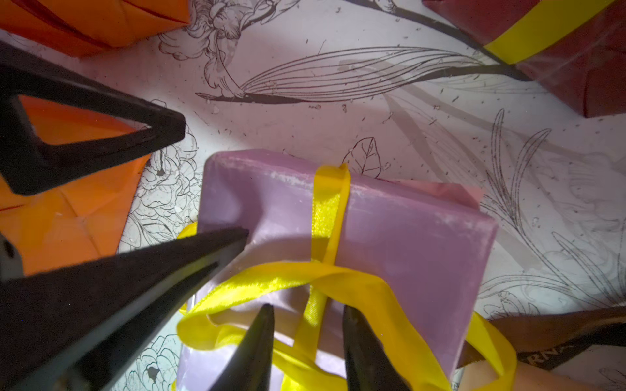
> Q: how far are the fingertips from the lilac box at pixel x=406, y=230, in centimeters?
It's 5.5 centimeters.
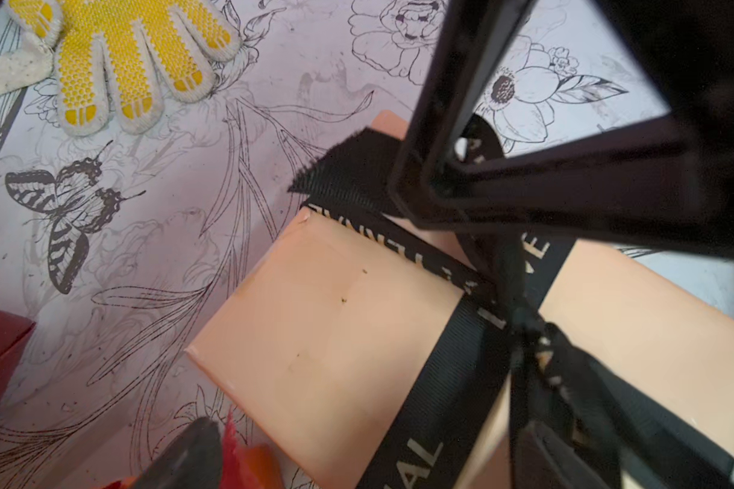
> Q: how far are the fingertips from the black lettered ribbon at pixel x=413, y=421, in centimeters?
It's 4.6 centimeters.
